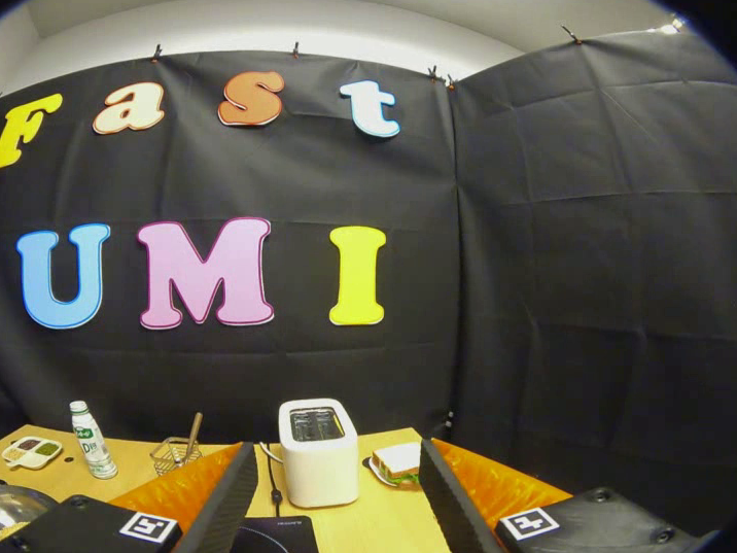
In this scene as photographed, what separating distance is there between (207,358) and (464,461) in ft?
2.855

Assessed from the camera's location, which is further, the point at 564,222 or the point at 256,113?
the point at 256,113

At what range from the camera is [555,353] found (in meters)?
0.784

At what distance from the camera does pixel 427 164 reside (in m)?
1.130

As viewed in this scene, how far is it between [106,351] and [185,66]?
1.130m

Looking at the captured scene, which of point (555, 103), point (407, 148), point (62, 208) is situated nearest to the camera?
point (62, 208)

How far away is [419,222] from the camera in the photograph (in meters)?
1.076

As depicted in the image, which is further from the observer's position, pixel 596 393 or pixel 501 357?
pixel 501 357

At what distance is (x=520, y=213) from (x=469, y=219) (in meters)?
0.201

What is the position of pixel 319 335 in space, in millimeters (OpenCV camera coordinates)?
(-138, 190, 925)

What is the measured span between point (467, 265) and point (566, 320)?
412 mm

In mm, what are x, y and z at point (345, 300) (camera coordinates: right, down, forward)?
(-67, 78, 962)

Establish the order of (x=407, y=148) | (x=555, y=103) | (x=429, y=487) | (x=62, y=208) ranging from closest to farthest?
(x=429, y=487) < (x=62, y=208) < (x=555, y=103) < (x=407, y=148)

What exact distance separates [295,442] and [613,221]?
92.6 cm

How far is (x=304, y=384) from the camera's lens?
2.925 feet

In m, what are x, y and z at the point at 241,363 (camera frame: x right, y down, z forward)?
(-0.351, 0.270, 0.843)

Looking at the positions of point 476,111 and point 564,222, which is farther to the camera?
point 476,111

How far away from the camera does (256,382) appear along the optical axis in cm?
84.9

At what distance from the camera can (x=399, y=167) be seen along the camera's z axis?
1088 mm

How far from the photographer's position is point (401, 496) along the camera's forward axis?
1.524ft

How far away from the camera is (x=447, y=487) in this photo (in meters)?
0.093

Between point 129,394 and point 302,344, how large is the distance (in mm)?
554

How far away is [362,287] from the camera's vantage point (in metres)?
0.985
